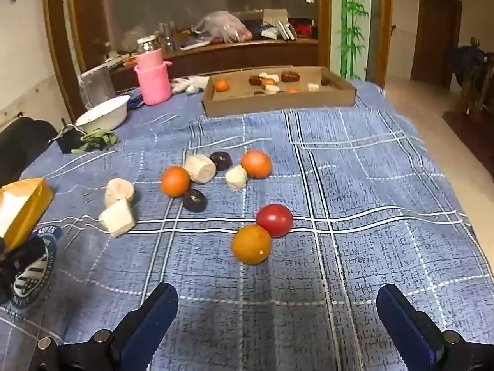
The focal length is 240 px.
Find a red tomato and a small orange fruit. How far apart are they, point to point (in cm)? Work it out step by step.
Red tomato: pixel (273, 218), depth ≈ 20.1 cm
Small orange fruit: pixel (252, 241), depth ≈ 18.2 cm
Gap in the image plane ≈ 2.4 cm
Depth gap = 20.1 - 18.2 = 1.9 cm
Distance = sqrt(gap in the image plane^2 + depth gap^2) = sqrt(2.4^2 + 1.9^2) = 3.1 cm
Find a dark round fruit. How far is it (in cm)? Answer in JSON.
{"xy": [195, 203], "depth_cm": 23.5}
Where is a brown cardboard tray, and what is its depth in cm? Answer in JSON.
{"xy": [239, 98], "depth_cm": 38.8}
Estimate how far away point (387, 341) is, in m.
0.14
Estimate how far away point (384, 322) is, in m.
0.09
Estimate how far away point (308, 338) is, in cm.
15.1
